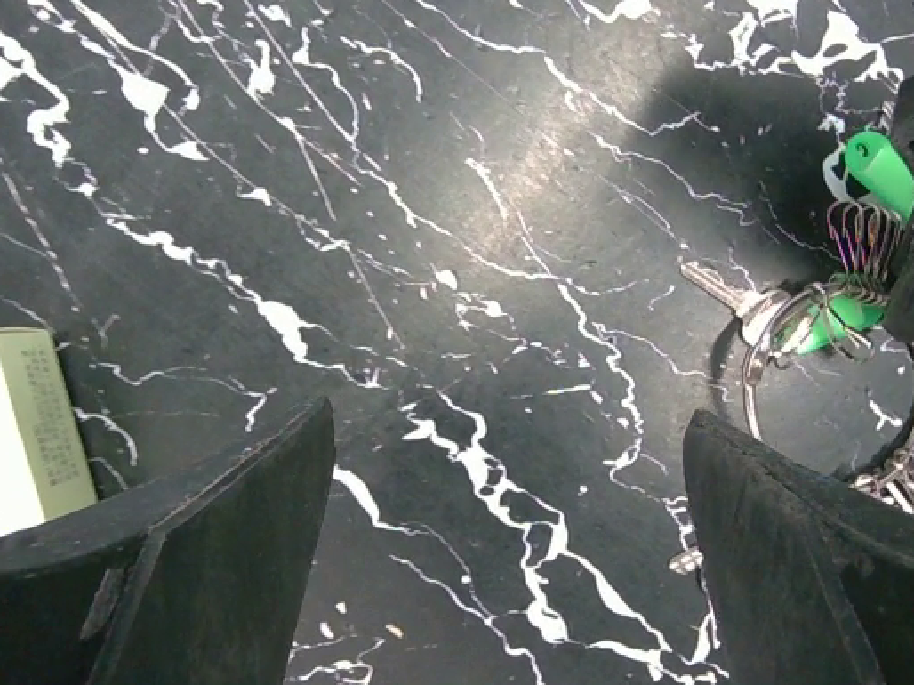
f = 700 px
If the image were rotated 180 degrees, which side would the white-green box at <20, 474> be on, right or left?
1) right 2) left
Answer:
1)
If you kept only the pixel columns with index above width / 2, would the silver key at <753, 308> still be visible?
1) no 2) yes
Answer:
2)
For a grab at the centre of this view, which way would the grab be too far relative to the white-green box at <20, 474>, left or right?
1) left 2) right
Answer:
2)
